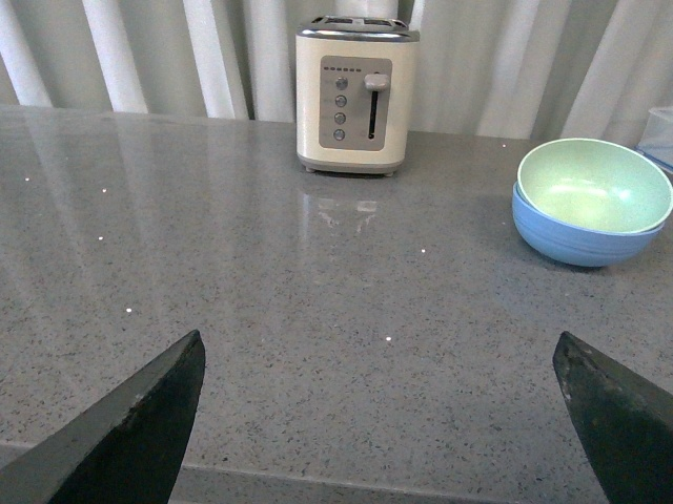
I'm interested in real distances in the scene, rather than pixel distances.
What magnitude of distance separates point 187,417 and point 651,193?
46.5 cm

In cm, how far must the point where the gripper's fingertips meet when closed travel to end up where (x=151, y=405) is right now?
5.0

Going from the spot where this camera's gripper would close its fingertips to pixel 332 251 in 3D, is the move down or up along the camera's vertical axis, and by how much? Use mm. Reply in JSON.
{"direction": "up", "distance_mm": 28}

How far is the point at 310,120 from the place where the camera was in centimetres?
53.6

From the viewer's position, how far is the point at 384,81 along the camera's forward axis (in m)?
0.491

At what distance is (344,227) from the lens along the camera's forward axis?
0.465 metres

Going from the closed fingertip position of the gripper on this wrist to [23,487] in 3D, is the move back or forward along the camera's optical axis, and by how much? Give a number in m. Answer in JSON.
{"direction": "back", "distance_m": 0.045}

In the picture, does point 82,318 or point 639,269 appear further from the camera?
point 639,269

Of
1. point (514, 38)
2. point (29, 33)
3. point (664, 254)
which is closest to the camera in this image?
point (664, 254)

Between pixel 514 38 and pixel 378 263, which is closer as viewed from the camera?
pixel 378 263

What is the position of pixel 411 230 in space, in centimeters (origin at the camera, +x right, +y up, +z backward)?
(8.3, 3.1, -46.3)

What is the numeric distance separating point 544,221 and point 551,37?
46.9 centimetres

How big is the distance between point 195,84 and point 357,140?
0.420m

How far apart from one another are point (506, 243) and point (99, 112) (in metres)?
0.783

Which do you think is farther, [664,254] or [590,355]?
[664,254]

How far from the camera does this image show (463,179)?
600mm

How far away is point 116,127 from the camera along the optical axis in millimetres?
734

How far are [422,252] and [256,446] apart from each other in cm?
26.0

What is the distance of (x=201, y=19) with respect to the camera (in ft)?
2.303

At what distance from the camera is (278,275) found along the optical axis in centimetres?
38.0

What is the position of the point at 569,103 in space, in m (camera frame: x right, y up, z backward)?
(0.422, 0.281, -0.753)

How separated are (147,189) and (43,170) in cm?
16.7

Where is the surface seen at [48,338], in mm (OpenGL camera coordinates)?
(-204, -57, -295)

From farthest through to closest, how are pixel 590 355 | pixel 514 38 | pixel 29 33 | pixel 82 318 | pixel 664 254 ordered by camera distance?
1. pixel 29 33
2. pixel 514 38
3. pixel 664 254
4. pixel 82 318
5. pixel 590 355

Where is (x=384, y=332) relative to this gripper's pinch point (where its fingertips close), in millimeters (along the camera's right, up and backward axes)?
(28, -35, -218)

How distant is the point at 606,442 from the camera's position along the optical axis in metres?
0.083

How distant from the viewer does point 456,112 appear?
0.770 m
